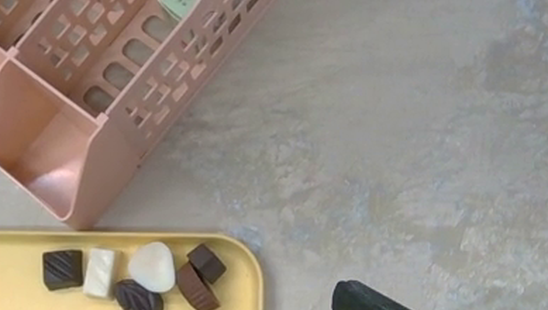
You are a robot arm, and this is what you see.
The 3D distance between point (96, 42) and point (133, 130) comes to 93 mm.
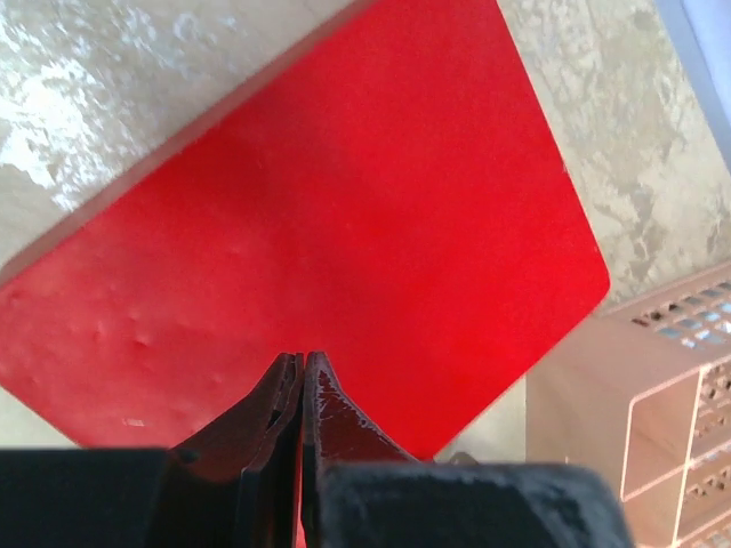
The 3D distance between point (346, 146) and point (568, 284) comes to 152 mm.
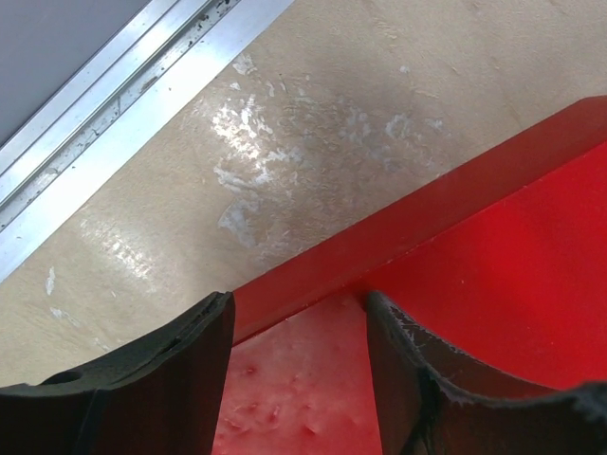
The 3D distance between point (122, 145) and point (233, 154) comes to 56 mm.
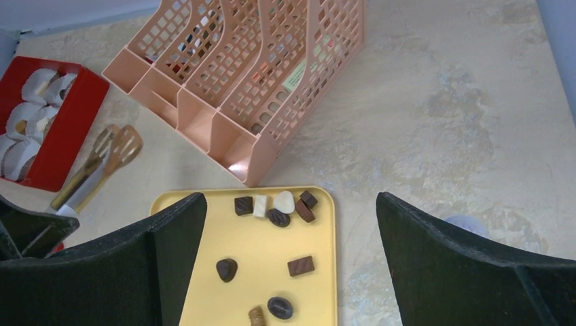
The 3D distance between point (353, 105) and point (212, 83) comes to 241 mm.
